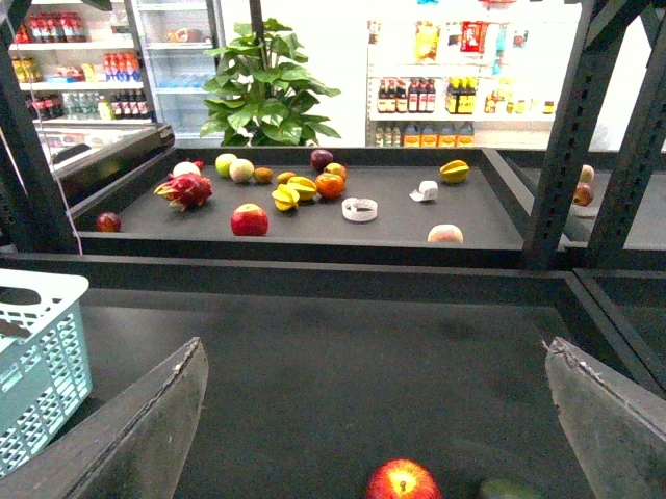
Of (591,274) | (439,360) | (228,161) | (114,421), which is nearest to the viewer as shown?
(114,421)

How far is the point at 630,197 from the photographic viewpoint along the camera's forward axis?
727 mm

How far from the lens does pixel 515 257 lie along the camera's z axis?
2.753 feet

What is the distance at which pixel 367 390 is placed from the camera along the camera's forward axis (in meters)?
0.629

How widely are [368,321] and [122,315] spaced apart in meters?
0.471

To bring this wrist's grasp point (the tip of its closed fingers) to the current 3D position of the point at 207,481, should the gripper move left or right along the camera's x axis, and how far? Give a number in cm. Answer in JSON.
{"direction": "left", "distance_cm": 16.4}

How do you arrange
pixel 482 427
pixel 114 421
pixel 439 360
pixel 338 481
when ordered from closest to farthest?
pixel 114 421, pixel 338 481, pixel 482 427, pixel 439 360

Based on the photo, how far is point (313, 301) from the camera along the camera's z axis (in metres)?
0.817

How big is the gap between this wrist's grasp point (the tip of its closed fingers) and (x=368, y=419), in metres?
0.529

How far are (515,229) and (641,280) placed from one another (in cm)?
33.7

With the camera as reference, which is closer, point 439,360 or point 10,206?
point 439,360

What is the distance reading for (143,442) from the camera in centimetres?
7.2

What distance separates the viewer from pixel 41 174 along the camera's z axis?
0.827 metres

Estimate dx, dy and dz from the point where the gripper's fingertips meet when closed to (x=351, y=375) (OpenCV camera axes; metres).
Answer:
(0.020, 0.169, 0.553)

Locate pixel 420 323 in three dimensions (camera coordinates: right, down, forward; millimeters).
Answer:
(160, 127, 758)

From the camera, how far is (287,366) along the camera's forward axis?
67.2 cm

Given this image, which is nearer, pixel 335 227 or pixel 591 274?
pixel 591 274

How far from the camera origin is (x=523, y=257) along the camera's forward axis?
81.1 cm

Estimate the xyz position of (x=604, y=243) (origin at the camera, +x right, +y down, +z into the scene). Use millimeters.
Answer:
(515, -20, 781)

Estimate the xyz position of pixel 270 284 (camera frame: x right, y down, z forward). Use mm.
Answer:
(-126, 60, 827)

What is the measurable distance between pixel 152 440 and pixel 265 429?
1.778 ft

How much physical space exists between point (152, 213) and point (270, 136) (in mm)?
1068

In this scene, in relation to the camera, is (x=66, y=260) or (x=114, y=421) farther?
(x=66, y=260)

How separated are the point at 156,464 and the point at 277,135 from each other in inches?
84.70

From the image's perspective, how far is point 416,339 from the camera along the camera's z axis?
721 millimetres

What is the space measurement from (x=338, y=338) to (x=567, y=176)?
47.9 cm

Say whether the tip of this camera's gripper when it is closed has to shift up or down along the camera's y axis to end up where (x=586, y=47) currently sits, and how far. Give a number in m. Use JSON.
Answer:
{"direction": "up", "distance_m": 0.321}
